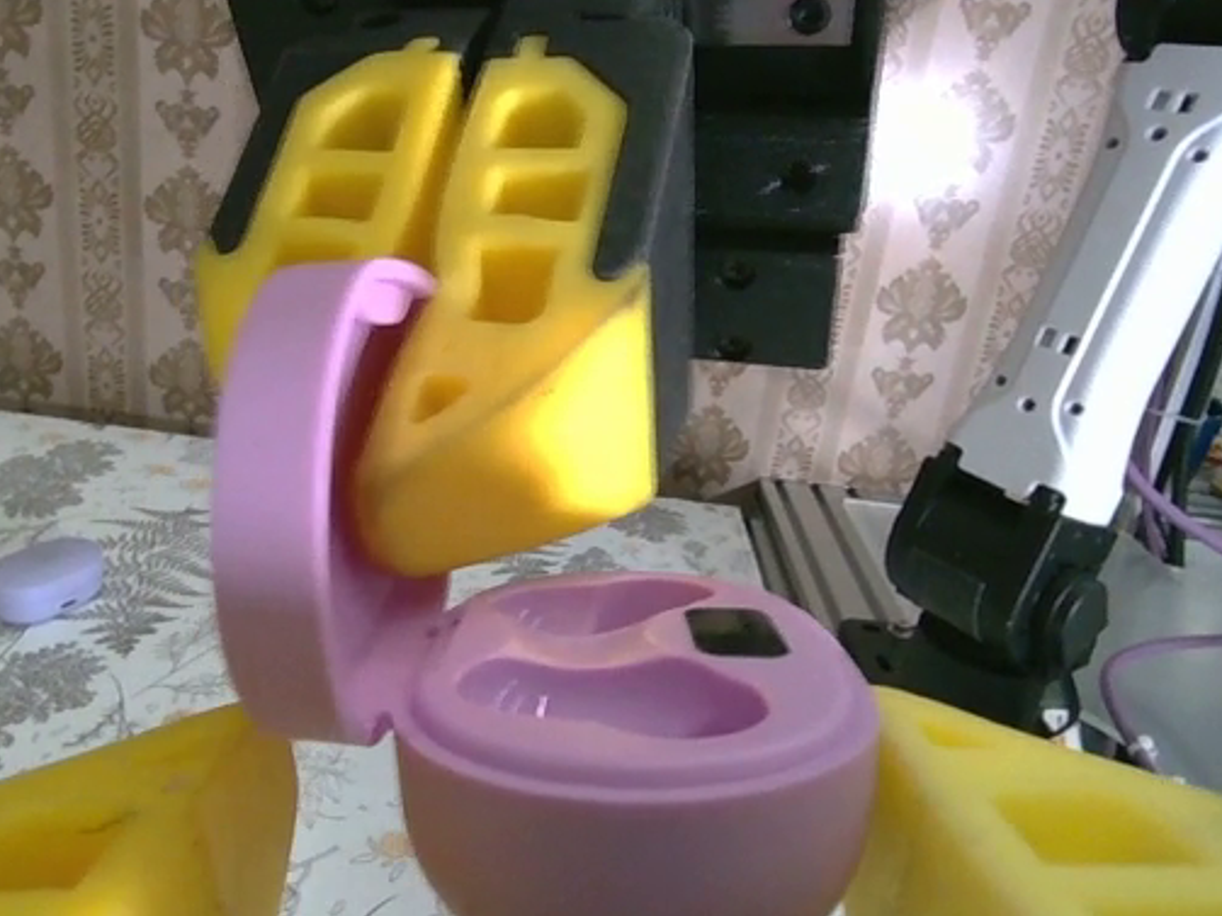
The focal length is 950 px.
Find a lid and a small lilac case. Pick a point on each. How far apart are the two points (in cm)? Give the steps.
Lid: pixel (321, 628), depth ≈ 7.9 cm
Small lilac case: pixel (47, 579), depth ≈ 48.5 cm
Offset across the image ≈ 24.7 cm
Depth offset = 48.5 - 7.9 = 40.6 cm
Straight-line distance = sqrt(offset across the image^2 + depth offset^2) = sqrt(24.7^2 + 40.6^2) = 47.5 cm
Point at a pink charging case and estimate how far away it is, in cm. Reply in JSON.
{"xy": [635, 754], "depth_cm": 6.2}
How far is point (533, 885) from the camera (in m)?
0.062
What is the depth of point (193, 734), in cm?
8.2
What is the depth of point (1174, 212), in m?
0.371
